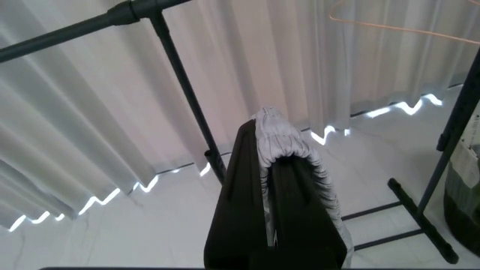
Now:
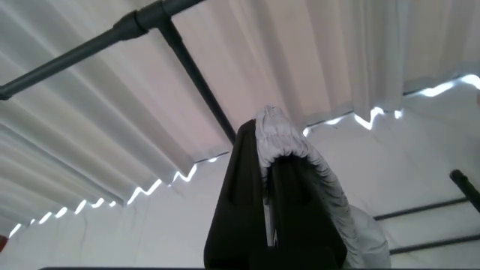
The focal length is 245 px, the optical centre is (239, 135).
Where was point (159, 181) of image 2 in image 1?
[117, 190]
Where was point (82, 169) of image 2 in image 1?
[28, 175]
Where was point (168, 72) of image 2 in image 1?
[138, 77]
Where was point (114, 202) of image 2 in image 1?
[62, 215]
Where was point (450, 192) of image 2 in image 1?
[387, 197]
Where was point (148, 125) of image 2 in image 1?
[110, 131]
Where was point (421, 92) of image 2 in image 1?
[365, 114]
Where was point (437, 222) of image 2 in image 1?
[378, 223]
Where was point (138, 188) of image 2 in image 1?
[93, 197]
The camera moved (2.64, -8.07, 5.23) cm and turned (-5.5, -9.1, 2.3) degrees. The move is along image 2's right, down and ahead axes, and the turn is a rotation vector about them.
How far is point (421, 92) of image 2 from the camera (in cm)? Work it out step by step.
Match in image 1: (365, 114)
Lens distortion: small
Corrected for the turn = (365, 114) rotated by (5.5, 9.1, -2.3) degrees = (420, 80)
Disparity in y = 80 - 92 = -12 px
Pixels from centre = 80 - 135 = -55 px
Depth = (focal length * move down - pixels from centre * move ahead) / disparity = (245 * (-8.07) - (-55) * 5.23) / (-12) = (-1977.15 - (-287.65)) / (-12) = -1689.5 / (-12) = 140.8 cm
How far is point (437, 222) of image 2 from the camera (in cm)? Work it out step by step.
Match in image 1: (378, 223)
Lens distortion: small
Corrected for the turn = (378, 223) rotated by (5.5, 9.1, -2.3) degrees = (433, 199)
Disparity in y = 199 - 222 = -23 px
Pixels from centre = 199 - 135 = 64 px
Depth = (focal length * move down - pixels from centre * move ahead) / disparity = (245 * (-8.07) - 64 * 5.23) / (-23) = (-1977.15 - 334.72) / (-23) = -2311.87 / (-23) = 100.5 cm
